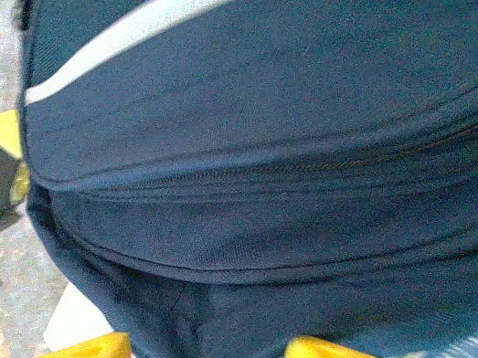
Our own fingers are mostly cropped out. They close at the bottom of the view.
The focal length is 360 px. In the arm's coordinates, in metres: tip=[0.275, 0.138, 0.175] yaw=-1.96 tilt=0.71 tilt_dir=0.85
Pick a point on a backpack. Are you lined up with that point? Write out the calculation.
Backpack: at (260, 173)
Going straight down, the gripper lands at: (254, 317)
Gap right in the image ≈ 0.001 m
Gap up in the image ≈ 0.045 m
Image right, in the arm's axes = (cos(yaw), sin(yaw)) = (cos(-1.96), sin(-1.96)) = (-0.379, -0.925)
Image up, in the arm's axes = (-sin(yaw), cos(yaw)) = (0.925, -0.379)
Move = gap right · image right + gap up · image up = 0.001 · (-0.379, -0.925) + 0.045 · (0.925, -0.379) = (0.041, -0.018) m
Target = tip + move = (0.275, 0.138) + (0.041, -0.018) = (0.316, 0.120) m
Distance to move = √(0.041² + (-0.018)²) = 0.045 m
Lined up (within 0.02 m)? 0.045 ≥ 0.02, so no
